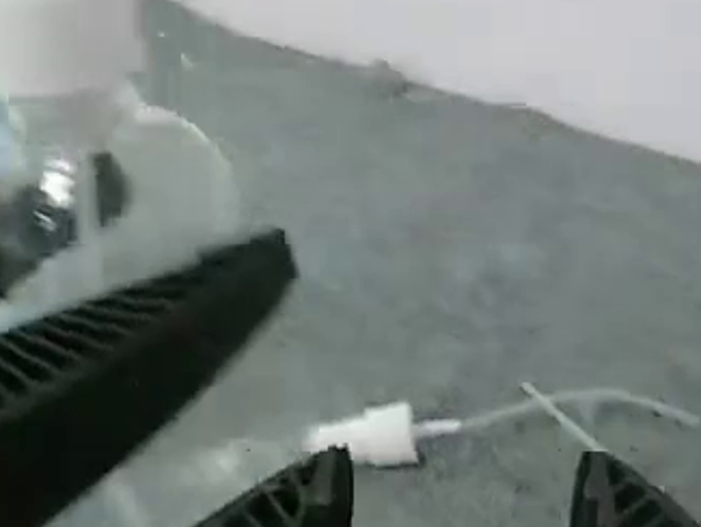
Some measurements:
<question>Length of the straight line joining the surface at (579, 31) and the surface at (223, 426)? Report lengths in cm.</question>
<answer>26.2 centimeters</answer>
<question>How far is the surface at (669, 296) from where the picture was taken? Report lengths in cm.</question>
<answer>40.0 centimeters</answer>
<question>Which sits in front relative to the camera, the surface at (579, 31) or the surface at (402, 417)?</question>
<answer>The surface at (402, 417)</answer>
